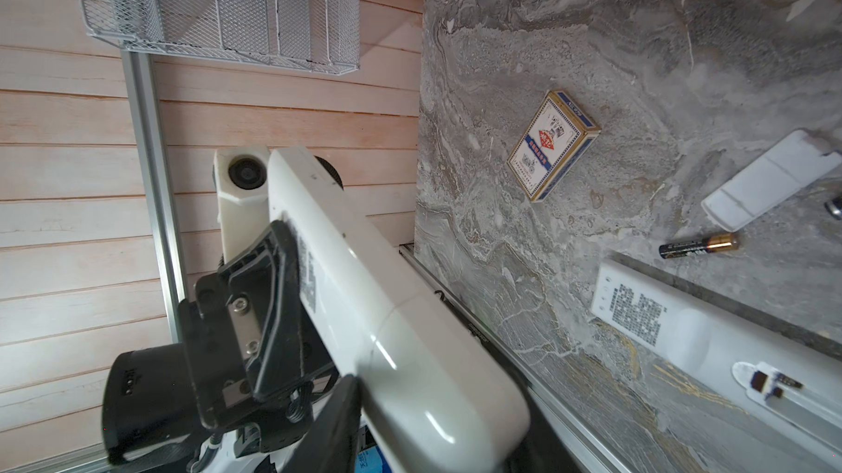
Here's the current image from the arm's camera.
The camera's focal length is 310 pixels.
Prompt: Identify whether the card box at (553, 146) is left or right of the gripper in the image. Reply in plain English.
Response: That's right.

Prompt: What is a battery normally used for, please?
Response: Powering electronic devices.

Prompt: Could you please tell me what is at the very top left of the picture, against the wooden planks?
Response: It is a white wire mesh basket or rack.

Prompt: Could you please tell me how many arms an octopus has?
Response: Eight arms.

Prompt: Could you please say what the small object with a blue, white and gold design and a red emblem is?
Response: It is a small cardboard box, like one for playing cards.

